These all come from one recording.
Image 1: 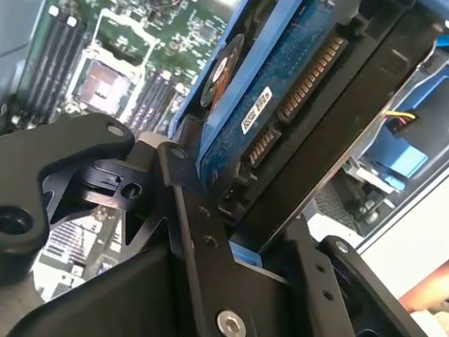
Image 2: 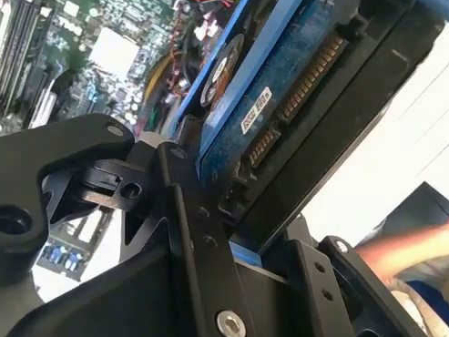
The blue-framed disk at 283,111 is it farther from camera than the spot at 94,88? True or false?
False.

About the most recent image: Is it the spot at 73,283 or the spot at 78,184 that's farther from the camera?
The spot at 73,283.

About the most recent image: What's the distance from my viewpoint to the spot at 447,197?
About 703 mm.

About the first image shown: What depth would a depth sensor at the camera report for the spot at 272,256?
About 107 mm.

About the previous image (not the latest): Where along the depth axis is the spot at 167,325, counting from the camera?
About 66 mm.

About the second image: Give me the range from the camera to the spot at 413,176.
About 531 mm.

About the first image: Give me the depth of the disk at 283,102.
About 95 mm.

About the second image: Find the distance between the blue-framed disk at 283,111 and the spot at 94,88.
About 384 mm.

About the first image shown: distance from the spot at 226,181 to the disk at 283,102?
About 28 mm.

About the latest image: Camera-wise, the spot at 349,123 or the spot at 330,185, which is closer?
The spot at 349,123.

